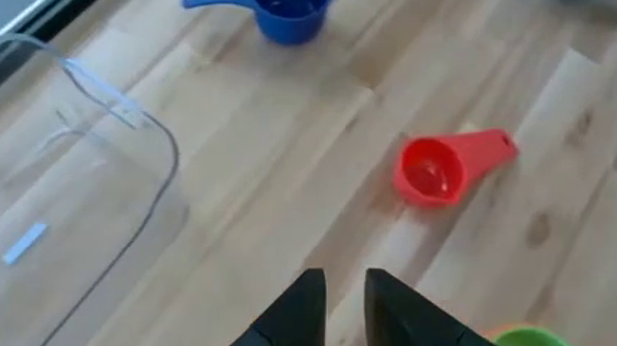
To move the red plastic cup located at (443, 162) farther from the middle of the picture, which way would it have to go, left or right?
=> right
To come at the green cup located at (532, 343) from its side facing away from the gripper, should you approach it from its right or left, in the camera's view?
=> right
Would turning the camera left swing it toward or away from the green cup located at (532, 343)?
=> away from
